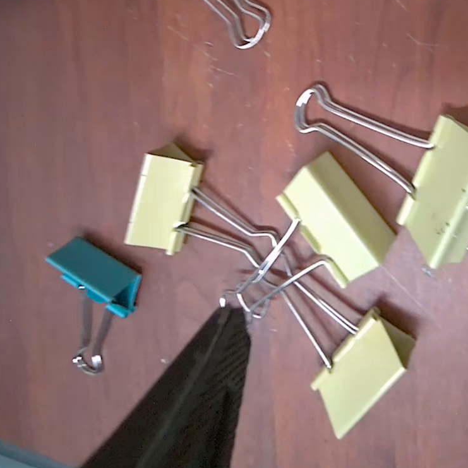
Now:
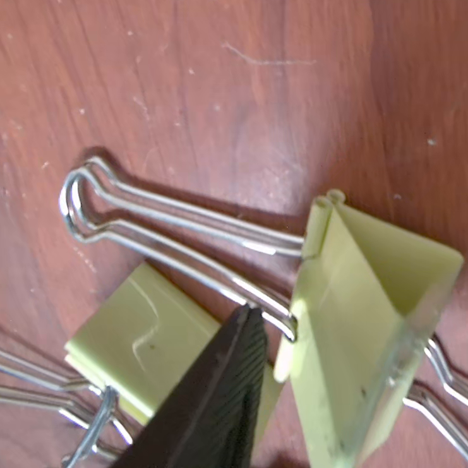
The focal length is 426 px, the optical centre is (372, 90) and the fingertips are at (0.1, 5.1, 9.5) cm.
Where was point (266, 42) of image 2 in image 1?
[427, 35]
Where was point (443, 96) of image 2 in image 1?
out of view
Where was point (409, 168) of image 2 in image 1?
out of view
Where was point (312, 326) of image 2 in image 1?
[423, 191]
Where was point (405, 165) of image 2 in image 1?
out of view
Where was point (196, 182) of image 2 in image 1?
[372, 105]
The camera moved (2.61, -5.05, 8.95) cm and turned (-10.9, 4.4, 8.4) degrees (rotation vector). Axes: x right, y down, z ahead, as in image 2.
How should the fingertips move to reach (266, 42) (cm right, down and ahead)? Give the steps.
In image 1: (427, 35)
Lens distortion: small
Without the rotation = (427, 35) rotated by (10.9, -4.4, -8.4) degrees = (381, -55)
Disparity in x = 381 - 266 = 115 px
Pixels from centre = 381 - 372 = 9 px
Depth = (focal length * move right - pixels from centre * move ahead) / disparity = (426 * 2.61 - 9 * 8.95) / 115 = (1111.86 - 80.55) / 115 = 1031.31 / 115 = 9.0 cm
Right of the camera = (x - centre x) * depth / focal length = (266 - 372) * 9.0 / 426 = -2.2 cm
Down from the camera = (y - centre y) * depth / focal length = (42 - 90) * 9.0 / 426 = -1.0 cm
Offset = (right, down, depth) - fingertips = (-2.2, -1.0, 9.0) - (0.1, 5.1, 9.5) = (-2.3, -6.1, -0.5) cm
If I closed now, would that point be between the fingertips? no
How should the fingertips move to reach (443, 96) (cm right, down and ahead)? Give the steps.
In image 1: out of view, so can't triangulate
Depth: about 8.6 cm
Right of the camera = (x - centre x) * depth / focal length = (443 - 372) * 8.6 / 426 = 1.4 cm
Down from the camera = (y - centre y) * depth / focal length = (96 - 90) * 8.6 / 426 = 0.1 cm
Offset = (right, down, depth) - fingertips = (1.4, 0.1, 8.6) - (0.1, 5.1, 9.5) = (1.3, -5.0, -0.9) cm
If I closed now, would that point be between the fingertips? no
